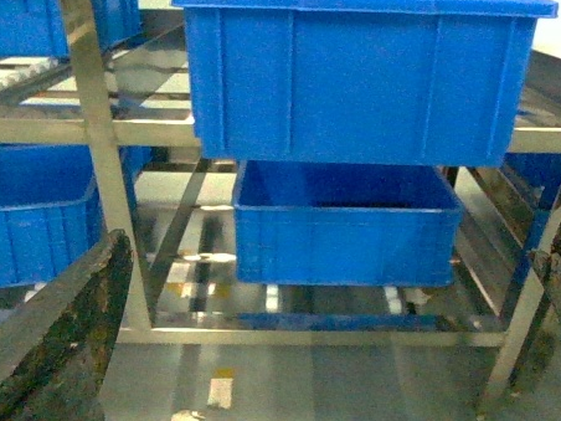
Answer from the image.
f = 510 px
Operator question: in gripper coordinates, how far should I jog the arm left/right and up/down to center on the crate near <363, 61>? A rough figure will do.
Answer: right 2in and down 4in
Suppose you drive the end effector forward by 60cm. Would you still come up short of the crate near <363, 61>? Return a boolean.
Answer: false
